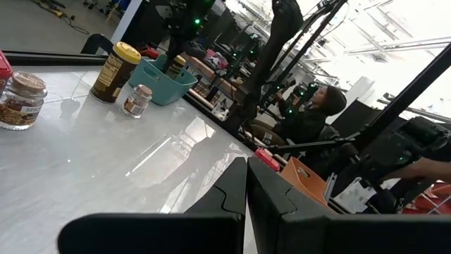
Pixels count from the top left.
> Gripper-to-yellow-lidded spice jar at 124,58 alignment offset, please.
19.3 cm to the left and 3.5 cm up should do it.
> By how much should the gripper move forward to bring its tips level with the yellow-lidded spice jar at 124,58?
Estimated 32.3 cm.
